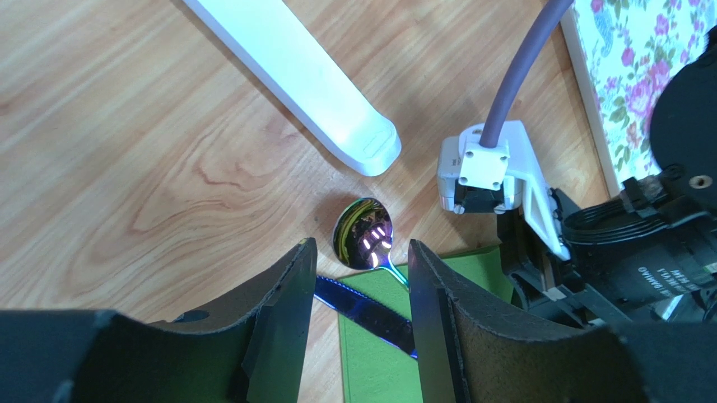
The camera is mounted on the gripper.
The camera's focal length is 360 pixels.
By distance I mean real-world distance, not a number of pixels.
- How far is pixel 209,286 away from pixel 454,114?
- 0.179 metres.
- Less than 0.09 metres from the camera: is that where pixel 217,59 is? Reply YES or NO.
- NO.
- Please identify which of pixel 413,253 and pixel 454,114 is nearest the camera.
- Pixel 413,253.
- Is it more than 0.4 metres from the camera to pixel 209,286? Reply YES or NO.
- NO.
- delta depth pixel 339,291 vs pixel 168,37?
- 0.052 metres.
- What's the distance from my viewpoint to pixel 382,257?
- 0.207 metres.
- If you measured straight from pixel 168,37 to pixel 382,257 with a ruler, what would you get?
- 0.152 metres.
